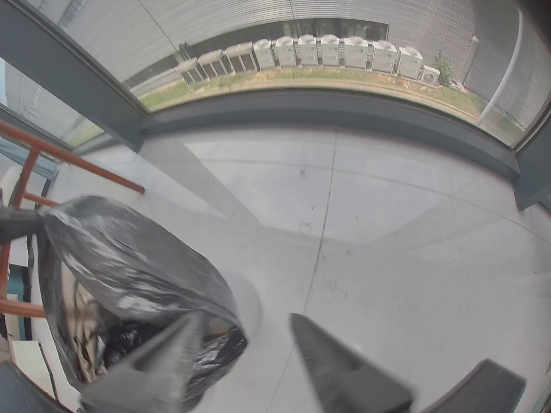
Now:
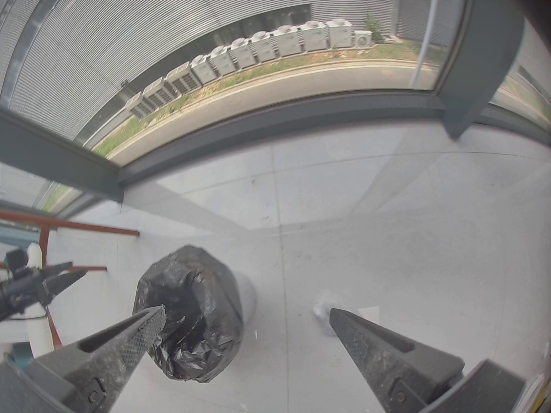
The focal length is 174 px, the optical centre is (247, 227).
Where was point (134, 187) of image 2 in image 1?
[157, 139]
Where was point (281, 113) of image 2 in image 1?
[360, 103]
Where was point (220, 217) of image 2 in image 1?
[247, 203]
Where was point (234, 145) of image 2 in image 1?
[290, 123]
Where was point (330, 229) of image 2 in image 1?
[381, 266]
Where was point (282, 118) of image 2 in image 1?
[360, 109]
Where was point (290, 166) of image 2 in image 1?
[354, 169]
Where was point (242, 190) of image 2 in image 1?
[285, 178]
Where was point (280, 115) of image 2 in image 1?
[359, 105]
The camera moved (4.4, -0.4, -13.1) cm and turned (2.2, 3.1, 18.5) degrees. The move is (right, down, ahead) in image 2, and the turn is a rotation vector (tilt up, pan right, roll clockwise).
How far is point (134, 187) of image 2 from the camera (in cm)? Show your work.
Same point in image 1: (157, 139)
Lens distortion: too large to triangulate
Depth by eye ≈ 75.4 cm
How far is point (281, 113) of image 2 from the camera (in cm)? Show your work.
Same point in image 1: (360, 103)
Lens distortion: too large to triangulate
Depth by eye ≈ 47.9 cm
